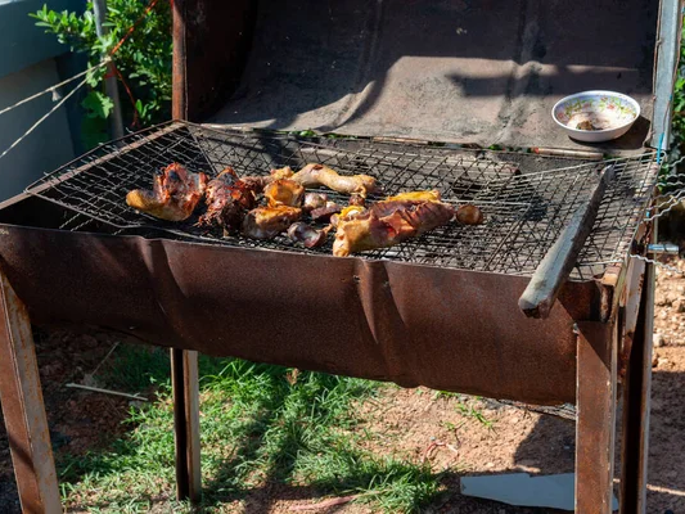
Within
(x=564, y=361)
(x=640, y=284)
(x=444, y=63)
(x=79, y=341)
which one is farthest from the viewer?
(x=79, y=341)

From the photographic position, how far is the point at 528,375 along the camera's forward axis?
2172 mm

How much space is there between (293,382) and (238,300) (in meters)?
2.30

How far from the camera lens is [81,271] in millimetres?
2558

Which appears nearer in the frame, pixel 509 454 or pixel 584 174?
pixel 584 174

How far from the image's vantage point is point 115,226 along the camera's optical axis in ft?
9.72

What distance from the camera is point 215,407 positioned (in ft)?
14.8

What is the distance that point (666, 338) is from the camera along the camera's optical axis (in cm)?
486

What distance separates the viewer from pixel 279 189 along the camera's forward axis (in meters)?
3.05

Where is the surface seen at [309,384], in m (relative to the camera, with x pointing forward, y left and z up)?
(4.55, 0.18, -0.69)

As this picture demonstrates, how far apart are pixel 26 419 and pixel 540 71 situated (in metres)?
2.39

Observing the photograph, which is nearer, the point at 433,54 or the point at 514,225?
the point at 514,225

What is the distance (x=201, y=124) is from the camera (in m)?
3.75

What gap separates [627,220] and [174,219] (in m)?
1.54

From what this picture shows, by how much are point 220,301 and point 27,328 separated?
2.63ft

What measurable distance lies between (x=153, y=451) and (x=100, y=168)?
160 centimetres

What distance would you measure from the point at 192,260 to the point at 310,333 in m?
0.39

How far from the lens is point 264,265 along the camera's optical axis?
231cm

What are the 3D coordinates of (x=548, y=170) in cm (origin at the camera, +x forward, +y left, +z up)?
(321, -78, 33)

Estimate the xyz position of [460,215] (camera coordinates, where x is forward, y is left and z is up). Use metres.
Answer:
(2.80, -0.39, 0.14)

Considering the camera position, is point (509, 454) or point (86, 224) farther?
point (509, 454)

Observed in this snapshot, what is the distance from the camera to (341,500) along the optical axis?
3807mm

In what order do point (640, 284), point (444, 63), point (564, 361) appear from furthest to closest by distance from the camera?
1. point (444, 63)
2. point (640, 284)
3. point (564, 361)
